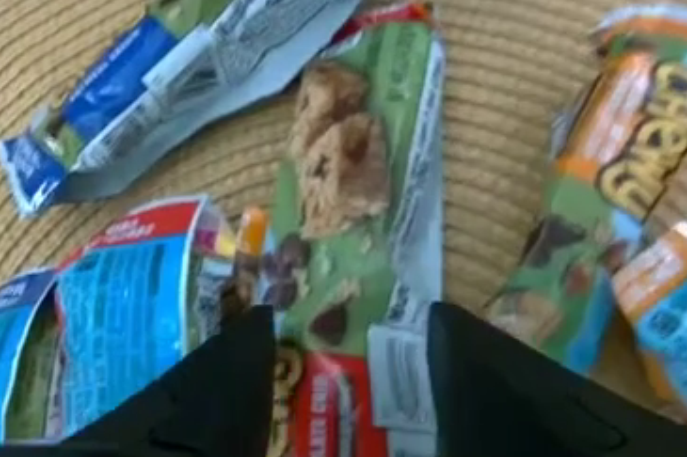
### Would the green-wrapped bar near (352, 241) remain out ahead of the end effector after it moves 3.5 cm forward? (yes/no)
No

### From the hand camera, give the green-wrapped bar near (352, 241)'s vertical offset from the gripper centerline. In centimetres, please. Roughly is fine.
Up by 1 cm

